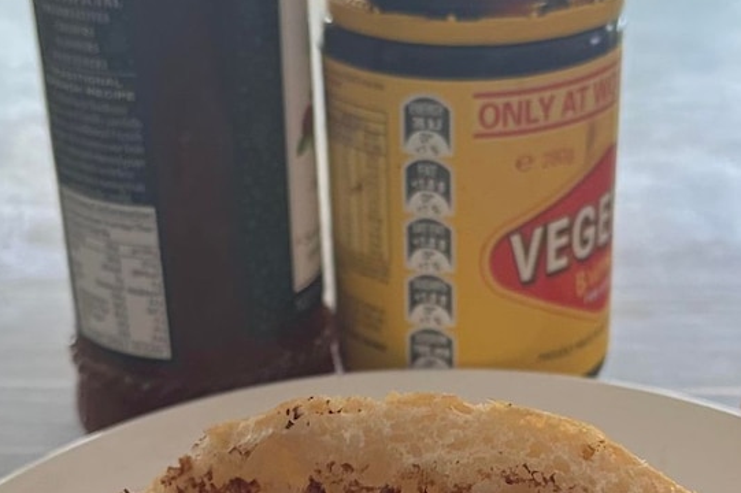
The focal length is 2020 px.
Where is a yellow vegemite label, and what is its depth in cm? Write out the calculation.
Location: (473, 215)
Endpoints: (467, 363), (480, 81)
Span in the image = √((480 − 467)² + (363 − 81)²) = 282 px
Physical span ≈ 5.6 cm
Distance from the camera = focal length × physical span / span in the image = 2020 × 5.6 / 282 = 40.1 cm
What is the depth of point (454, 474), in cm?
33.9
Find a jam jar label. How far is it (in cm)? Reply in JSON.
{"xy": [178, 107], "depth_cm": 38.5}
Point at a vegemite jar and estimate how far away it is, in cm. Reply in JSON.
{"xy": [474, 108], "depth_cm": 38.2}
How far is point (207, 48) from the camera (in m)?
0.383
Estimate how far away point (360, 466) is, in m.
0.341
